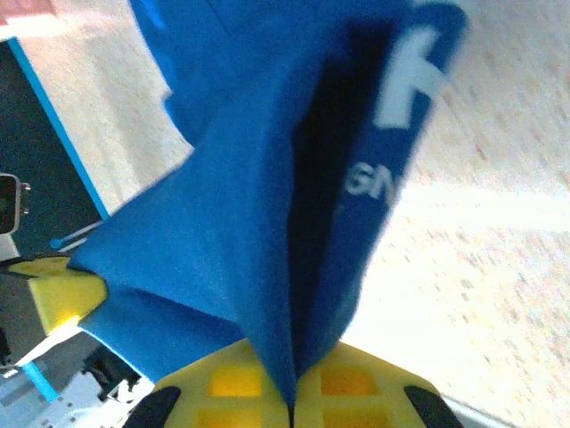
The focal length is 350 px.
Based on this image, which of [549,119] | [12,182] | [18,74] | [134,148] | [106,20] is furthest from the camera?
[18,74]

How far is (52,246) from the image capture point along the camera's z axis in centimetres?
67.6

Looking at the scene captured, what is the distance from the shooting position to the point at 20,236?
0.642 meters

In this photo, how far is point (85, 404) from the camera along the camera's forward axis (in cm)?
42.6

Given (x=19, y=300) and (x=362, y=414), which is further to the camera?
(x=19, y=300)

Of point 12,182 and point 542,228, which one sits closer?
point 542,228

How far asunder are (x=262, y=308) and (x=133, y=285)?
14.0 centimetres

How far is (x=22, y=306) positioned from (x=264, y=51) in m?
0.197

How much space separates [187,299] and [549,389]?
0.616 feet

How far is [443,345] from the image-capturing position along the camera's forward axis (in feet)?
0.705

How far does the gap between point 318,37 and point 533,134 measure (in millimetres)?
94

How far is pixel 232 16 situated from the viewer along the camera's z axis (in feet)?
0.621

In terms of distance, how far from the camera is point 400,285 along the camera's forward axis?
0.711 feet

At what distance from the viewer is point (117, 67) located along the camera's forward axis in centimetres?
34.2

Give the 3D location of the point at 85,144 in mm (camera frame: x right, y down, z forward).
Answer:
(-310, -112, 535)

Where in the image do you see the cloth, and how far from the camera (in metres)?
(258,214), 0.084 metres

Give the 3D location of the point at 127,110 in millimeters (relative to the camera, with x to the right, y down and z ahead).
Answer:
(-170, -115, 371)

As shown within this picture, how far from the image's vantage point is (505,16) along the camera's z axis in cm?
12.1
